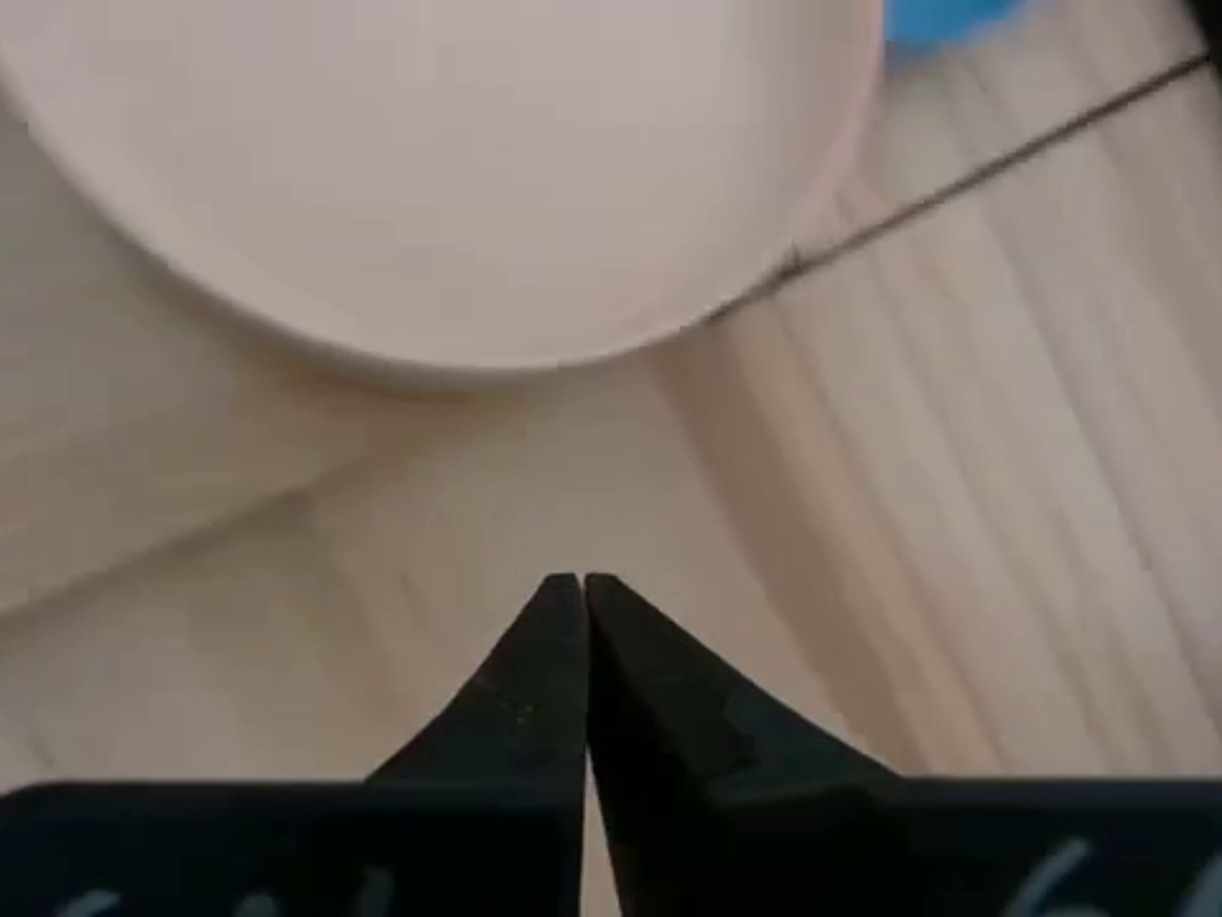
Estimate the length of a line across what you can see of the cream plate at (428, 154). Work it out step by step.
Real span ~ 15.0 cm
Opposite edges: (77, 188), (836, 188)
Span in the image = 836 - 77 = 759 px
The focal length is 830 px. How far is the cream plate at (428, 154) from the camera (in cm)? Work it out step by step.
Distance = focal length * real span / span in the image = 830 * 15.0 / 759 = 16.4 cm
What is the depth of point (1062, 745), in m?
0.29
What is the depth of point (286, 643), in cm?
21.9
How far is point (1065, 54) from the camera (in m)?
0.30
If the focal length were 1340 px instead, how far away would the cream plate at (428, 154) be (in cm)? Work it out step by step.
Distance = focal length * real span / span in the image = 1340 * 15.0 / 759 = 26.5 cm
